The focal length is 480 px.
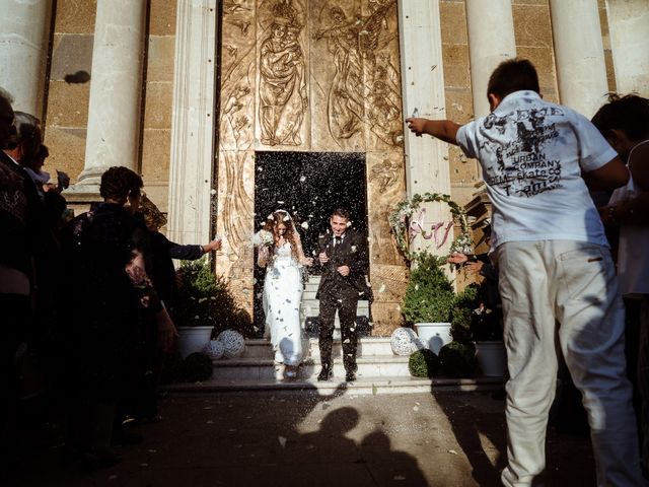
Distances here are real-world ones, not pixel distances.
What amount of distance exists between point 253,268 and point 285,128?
2.68 metres

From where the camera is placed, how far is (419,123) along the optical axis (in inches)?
103

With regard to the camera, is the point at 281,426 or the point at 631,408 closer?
the point at 631,408

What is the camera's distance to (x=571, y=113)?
7.55 ft

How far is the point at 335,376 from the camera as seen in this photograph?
6227 millimetres

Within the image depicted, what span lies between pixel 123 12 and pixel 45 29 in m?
1.42

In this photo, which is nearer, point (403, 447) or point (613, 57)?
point (403, 447)

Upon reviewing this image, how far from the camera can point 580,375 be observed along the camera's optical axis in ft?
6.82

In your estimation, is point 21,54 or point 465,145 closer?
point 465,145

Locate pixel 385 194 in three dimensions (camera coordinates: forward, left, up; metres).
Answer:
(8.84, -1.14, 0.91)

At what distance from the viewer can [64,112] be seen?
8359 millimetres

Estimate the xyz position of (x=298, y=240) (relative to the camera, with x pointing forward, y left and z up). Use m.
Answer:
(6.87, 0.37, 0.04)

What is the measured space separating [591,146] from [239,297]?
6.74 metres

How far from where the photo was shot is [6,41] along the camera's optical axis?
301 inches

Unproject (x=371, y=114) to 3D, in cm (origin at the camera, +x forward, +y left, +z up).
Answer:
(905, -90, 246)

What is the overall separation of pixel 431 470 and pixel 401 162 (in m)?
6.72

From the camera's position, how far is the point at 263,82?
8938 millimetres

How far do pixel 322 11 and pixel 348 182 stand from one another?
6333 millimetres

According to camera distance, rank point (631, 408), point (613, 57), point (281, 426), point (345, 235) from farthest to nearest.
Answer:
1. point (613, 57)
2. point (345, 235)
3. point (281, 426)
4. point (631, 408)

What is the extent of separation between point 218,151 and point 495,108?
6.82 m

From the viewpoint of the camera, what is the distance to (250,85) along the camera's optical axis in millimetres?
8930

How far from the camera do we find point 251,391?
5.51 meters

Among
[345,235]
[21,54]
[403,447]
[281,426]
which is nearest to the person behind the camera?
[403,447]
